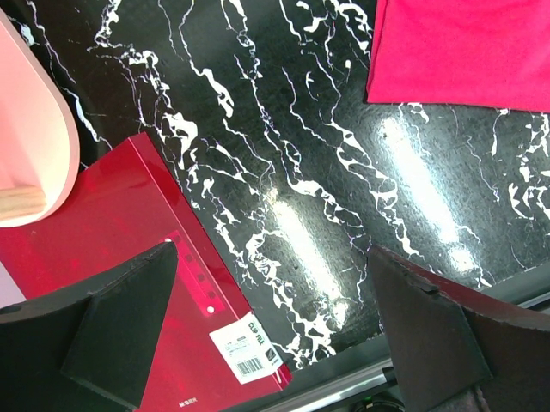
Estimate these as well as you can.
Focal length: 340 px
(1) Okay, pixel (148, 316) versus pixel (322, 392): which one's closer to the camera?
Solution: pixel (148, 316)
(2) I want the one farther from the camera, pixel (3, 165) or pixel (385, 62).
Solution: pixel (3, 165)
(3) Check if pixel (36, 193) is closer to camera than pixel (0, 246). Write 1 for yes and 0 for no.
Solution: 1
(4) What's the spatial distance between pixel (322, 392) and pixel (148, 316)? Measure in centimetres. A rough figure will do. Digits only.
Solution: 33
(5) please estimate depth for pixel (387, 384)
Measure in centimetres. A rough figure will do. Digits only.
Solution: 36
